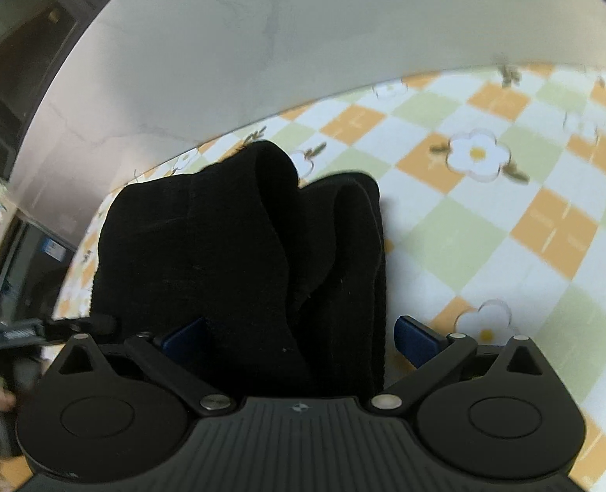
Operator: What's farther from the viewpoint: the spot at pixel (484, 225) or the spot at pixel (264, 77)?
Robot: The spot at pixel (264, 77).
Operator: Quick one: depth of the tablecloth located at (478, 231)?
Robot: 6.3 inches.
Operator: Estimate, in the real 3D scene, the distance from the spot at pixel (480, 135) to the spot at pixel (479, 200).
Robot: 2.6 inches.
